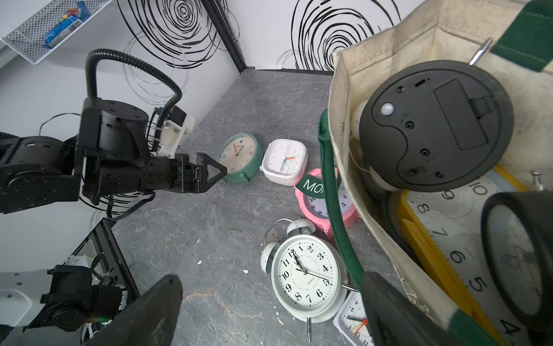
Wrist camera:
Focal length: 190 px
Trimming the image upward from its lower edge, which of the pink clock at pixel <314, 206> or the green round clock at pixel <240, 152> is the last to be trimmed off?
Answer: the green round clock
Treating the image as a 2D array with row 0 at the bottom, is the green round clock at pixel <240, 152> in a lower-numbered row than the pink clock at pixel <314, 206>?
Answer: no
